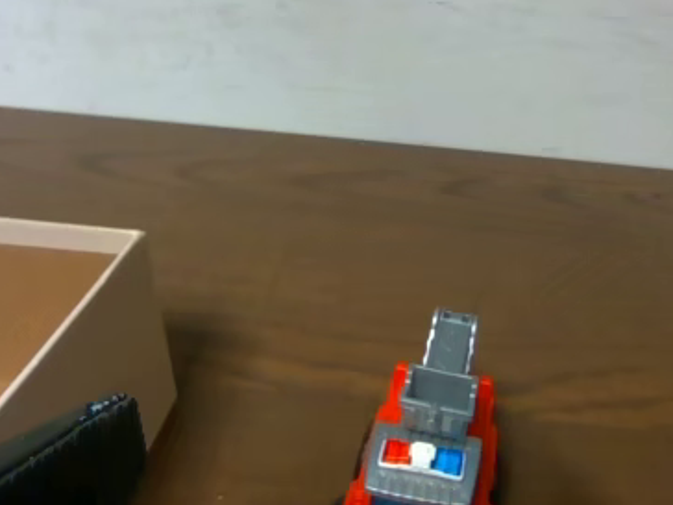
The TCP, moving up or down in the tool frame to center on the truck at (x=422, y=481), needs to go 4 inches down.
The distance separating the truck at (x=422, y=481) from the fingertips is 5 inches.
